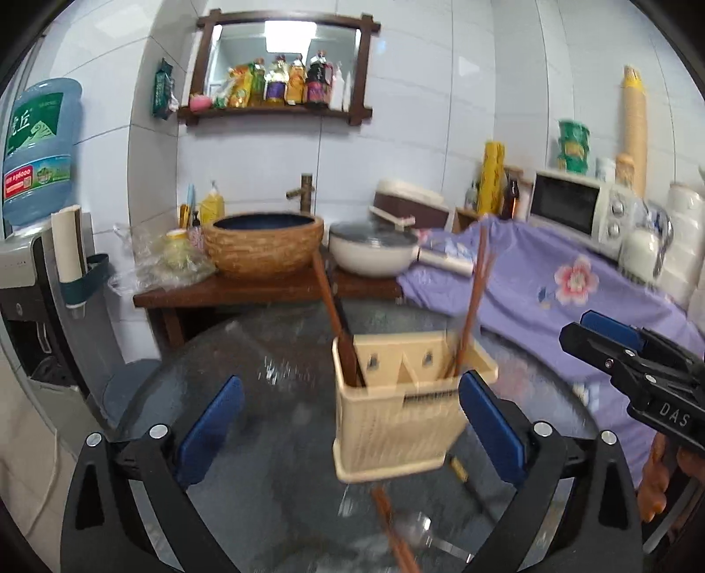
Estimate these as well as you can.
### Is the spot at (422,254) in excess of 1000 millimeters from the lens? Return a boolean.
false

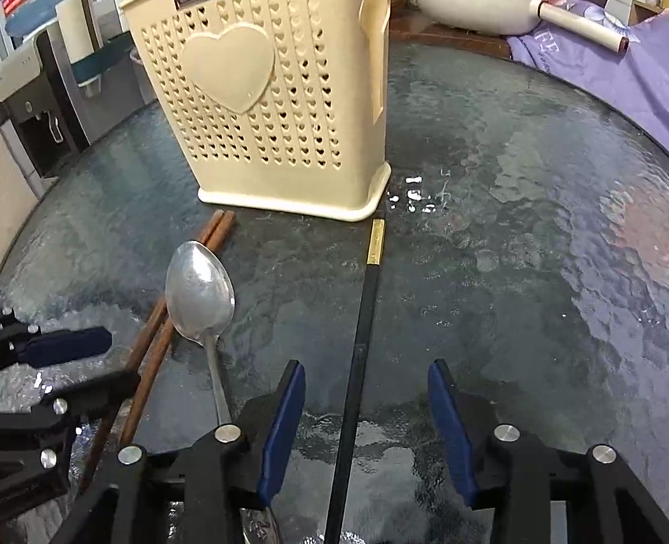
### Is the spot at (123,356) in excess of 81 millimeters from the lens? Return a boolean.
true

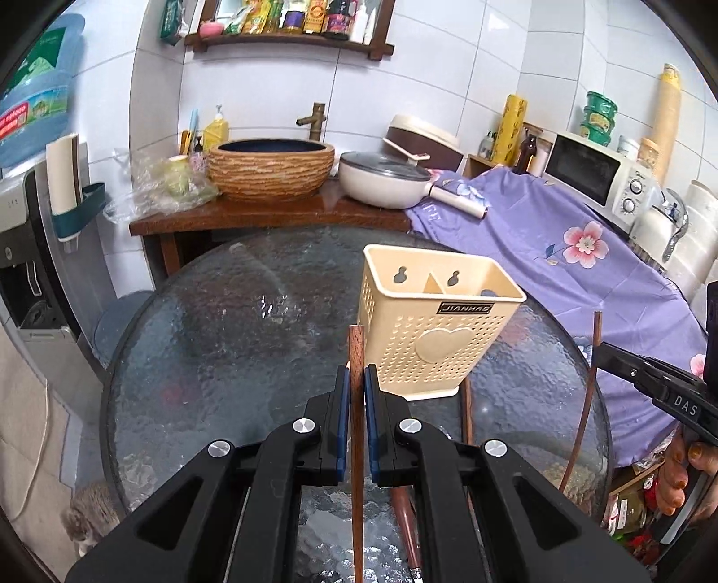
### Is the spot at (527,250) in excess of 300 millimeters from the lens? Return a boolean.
true

